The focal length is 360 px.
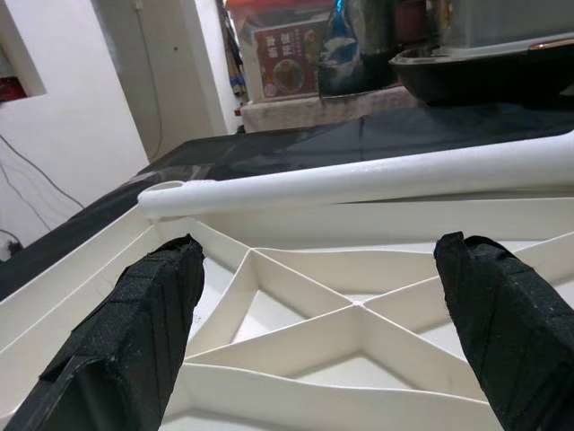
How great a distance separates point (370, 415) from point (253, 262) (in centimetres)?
12.7

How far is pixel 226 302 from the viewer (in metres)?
0.214

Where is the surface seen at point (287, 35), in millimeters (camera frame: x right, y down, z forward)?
(-3, -431, 886)

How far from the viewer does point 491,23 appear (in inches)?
20.43

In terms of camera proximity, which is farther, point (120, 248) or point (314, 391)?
point (120, 248)

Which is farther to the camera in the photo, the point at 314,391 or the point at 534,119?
the point at 534,119

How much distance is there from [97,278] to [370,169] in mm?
214

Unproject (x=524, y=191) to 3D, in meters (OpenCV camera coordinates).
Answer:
(0.162, -0.014, 0.249)

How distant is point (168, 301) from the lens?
78 mm

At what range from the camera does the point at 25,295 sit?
0.252 metres

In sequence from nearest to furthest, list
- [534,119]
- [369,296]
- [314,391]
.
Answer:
[314,391] → [369,296] → [534,119]

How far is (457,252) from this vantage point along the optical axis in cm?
9.0

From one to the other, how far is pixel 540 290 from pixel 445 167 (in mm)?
200

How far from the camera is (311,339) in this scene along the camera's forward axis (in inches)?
7.15

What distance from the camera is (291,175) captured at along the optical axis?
0.287 meters

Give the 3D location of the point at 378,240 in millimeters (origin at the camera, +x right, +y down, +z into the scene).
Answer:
(66, 21, 268)

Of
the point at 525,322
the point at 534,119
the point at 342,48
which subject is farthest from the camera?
the point at 342,48

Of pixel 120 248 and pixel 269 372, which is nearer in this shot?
pixel 269 372

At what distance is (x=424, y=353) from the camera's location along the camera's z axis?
0.523 ft

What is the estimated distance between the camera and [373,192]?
0.269 meters

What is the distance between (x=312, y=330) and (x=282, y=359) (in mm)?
20

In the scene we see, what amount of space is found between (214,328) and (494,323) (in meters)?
0.158

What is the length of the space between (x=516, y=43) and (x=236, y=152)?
1.429 ft
